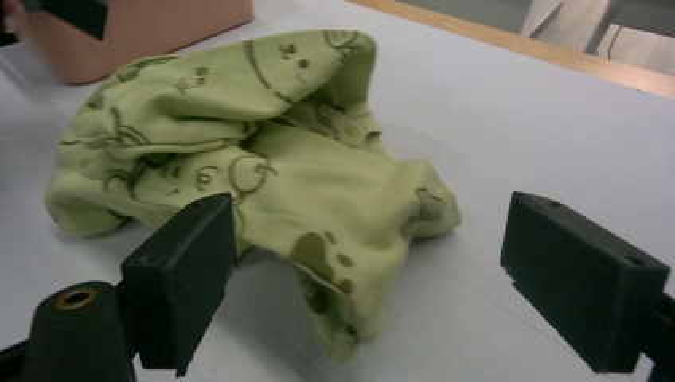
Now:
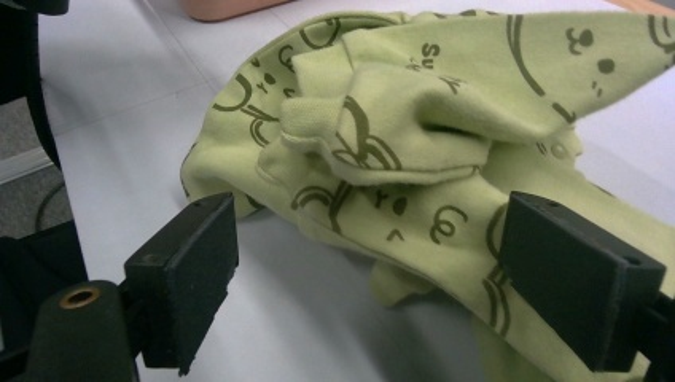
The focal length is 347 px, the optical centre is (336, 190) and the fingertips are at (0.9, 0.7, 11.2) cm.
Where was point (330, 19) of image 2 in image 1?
[139, 64]
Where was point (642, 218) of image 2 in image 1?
[377, 159]
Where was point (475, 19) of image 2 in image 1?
[225, 47]
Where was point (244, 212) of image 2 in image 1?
[110, 226]
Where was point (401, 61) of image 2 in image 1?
[174, 81]
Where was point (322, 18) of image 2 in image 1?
[134, 64]
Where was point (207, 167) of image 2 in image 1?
[63, 190]
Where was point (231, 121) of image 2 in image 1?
[76, 151]
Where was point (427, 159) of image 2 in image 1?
[173, 136]
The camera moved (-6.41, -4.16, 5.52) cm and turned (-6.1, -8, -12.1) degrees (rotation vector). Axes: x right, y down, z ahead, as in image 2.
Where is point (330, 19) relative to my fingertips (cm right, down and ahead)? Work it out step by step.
Match in image 1: (139, 64)
Lens distortion: small
With the camera's turn undone = (139, 64) rotated by (6.1, 8, 12.1) degrees = (224, -4)
Disparity in x = 224 − 330 = -106 px
Pixels from centre = 224 − 336 = -112 px
Depth = (focal length × move right − pixels from centre × move ahead) / disparity = (347 × (-6.41) − (-112) × 5.52) / (-106) = (-2224.27 − (-618.24)) / (-106) = -1606.03 / (-106) = 15.2 cm
Right of the camera = (x − centre x) × depth / focal length = (330 − 336) × 15.2 / 347 = -0.3 cm
Down from the camera = (y − centre y) × depth / focal length = (19 − 190) × 15.2 / 347 = -7.5 cm
Offset = (right, down, depth) − fingertips = (-0.3, -7.5, 15.2) − (0.9, 0.7, 11.2) = (-1.2, -8.2, 4.0) cm
Would closing now pinch that exact spot? no
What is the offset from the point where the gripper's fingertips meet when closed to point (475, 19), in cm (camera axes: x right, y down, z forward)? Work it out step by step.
Match in image 1: (225, 47)
Lens distortion: small
With the camera's turn undone = (225, 47) rotated by (6.1, 8, 12.1) degrees = (308, -9)
Disparity in x = 308 − 475 = -167 px
Pixels from centre = 308 − 336 = -28 px
Depth = (focal length × move right − pixels from centre × move ahead) / disparity = (347 × (-6.41) − (-28) × 5.52) / (-167) = (-2224.27 − (-154.56)) / (-167) = -2069.71 / (-167) = 12.4 cm
Right of the camera = (x − centre x) × depth / focal length = (475 − 336) × 12.4 / 347 = 5.0 cm
Down from the camera = (y − centre y) × depth / focal length = (19 − 190) × 12.4 / 347 = -6.1 cm
Offset = (right, down, depth) − fingertips = (5.0, -6.1, 12.4) − (0.9, 0.7, 11.2) = (4.1, -6.8, 1.2) cm
Would closing now pinch that exact spot? no
